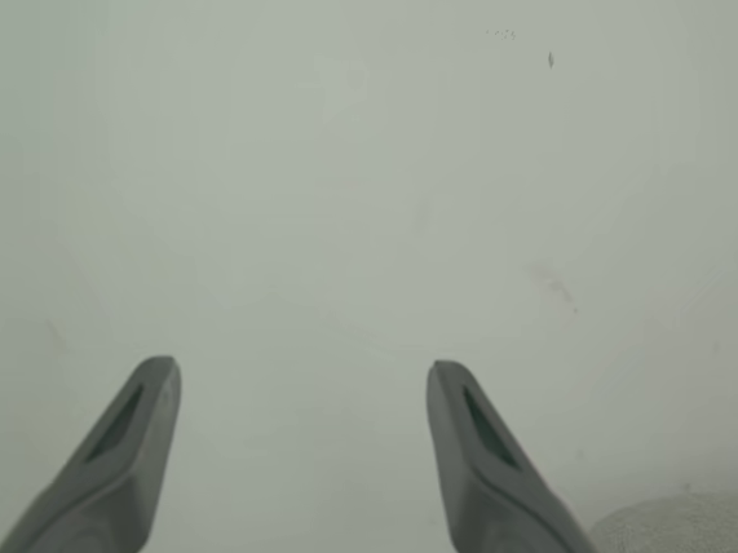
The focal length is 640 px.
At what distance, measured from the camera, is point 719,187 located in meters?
0.468

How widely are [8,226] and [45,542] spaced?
0.527 m

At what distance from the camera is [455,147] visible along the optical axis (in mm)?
473

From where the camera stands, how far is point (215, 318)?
0.524 meters

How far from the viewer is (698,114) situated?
0.455m

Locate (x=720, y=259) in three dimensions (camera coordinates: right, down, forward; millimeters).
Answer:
(254, -12, 482)

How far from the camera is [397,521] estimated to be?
1.875ft

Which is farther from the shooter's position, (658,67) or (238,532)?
(238,532)

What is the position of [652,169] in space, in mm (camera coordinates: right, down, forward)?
(197, -74, 468)

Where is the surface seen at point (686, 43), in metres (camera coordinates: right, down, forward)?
(0.206, -0.152, 0.443)

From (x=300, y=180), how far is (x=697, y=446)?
39.0 centimetres

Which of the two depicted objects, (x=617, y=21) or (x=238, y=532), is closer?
(x=617, y=21)

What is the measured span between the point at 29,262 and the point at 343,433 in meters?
0.311

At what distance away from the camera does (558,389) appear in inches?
20.56

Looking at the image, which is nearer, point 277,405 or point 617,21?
point 617,21

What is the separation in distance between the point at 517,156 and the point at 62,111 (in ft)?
1.138

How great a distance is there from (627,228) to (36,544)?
476 mm

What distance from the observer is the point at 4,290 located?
0.528 metres

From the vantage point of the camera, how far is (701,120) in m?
0.457

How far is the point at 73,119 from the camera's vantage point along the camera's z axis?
483mm

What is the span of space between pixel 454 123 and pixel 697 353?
260mm
